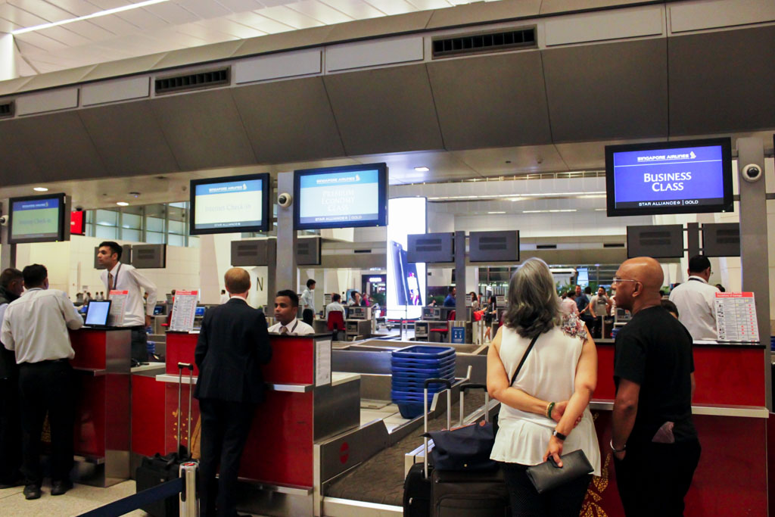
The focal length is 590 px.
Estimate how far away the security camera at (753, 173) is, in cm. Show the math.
Opposite edges: (740, 172), (763, 172)
Physical span: about 15.4 cm
Apparent span = 763 - 740 = 23 px
Depth = focal length * physical span / apparent span = 590 * 15.4 / 23 = 395.0 cm
